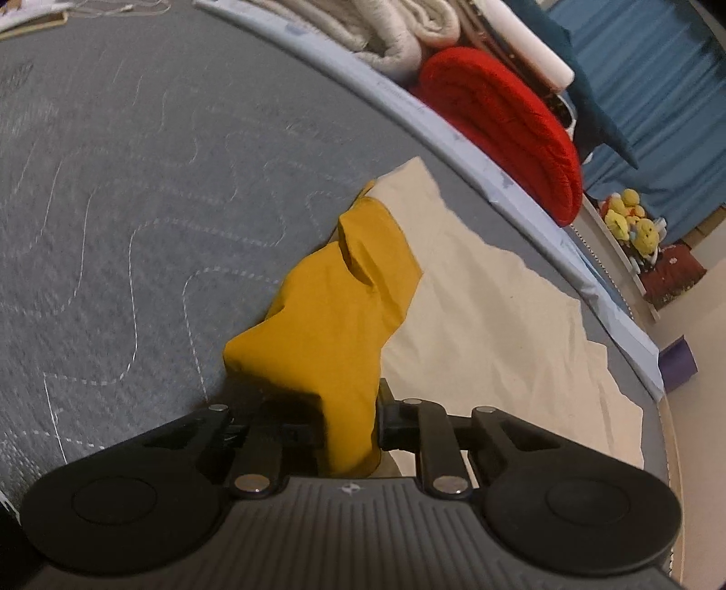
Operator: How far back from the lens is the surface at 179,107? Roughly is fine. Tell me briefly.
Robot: Maybe 29 cm.
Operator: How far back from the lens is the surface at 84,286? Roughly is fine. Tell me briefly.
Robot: Maybe 15 cm.
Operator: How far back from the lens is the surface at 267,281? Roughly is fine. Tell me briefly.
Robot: Maybe 24 cm.
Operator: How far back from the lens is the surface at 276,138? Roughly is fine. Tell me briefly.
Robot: Maybe 34 cm.
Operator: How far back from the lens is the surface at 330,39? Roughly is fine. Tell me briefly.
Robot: Maybe 67 cm.
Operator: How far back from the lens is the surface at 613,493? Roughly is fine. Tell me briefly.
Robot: Maybe 4 cm.
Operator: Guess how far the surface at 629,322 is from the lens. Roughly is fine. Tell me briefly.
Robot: That's 88 cm.
